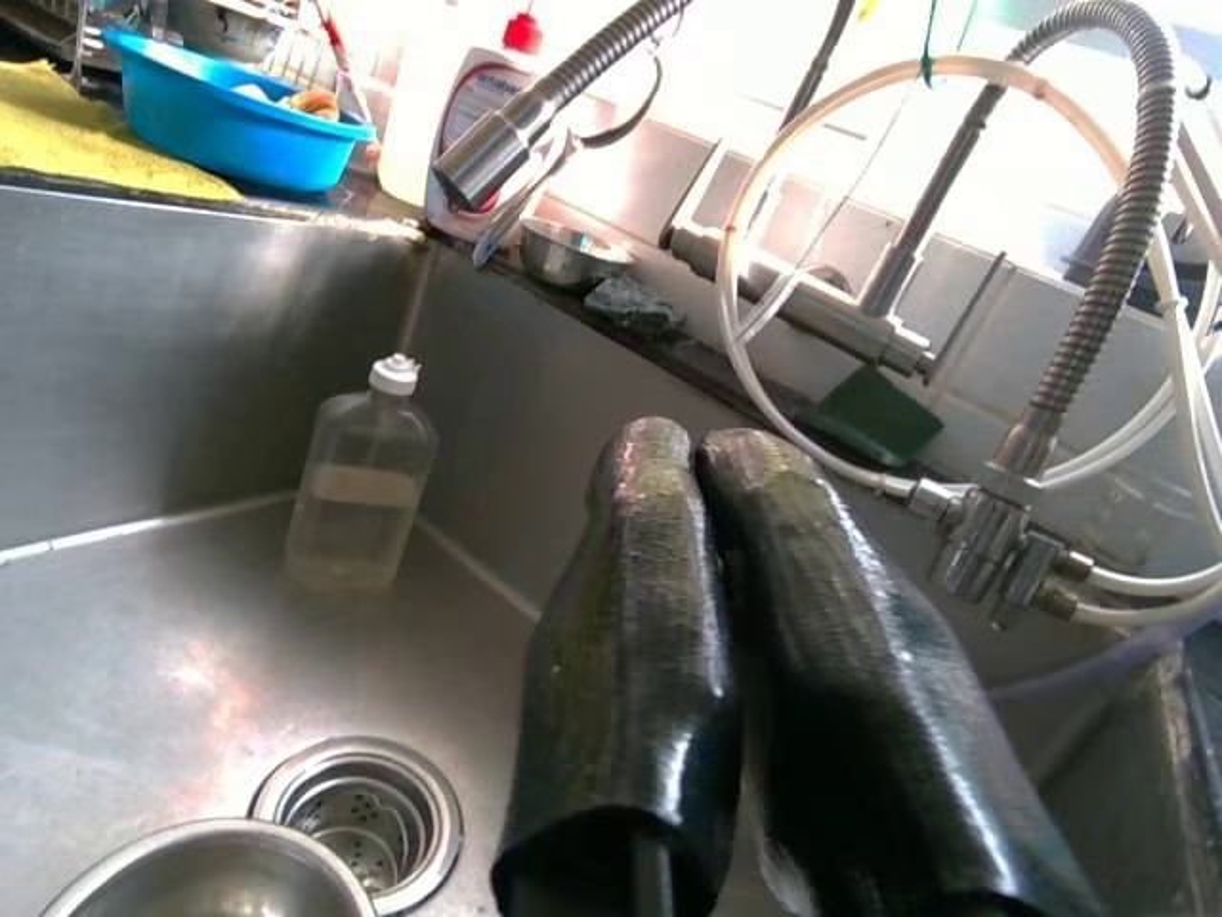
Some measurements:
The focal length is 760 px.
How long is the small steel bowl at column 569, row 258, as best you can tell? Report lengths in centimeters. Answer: 7.4 centimeters.
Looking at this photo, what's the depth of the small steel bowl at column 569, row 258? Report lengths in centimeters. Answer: 52.7 centimeters.
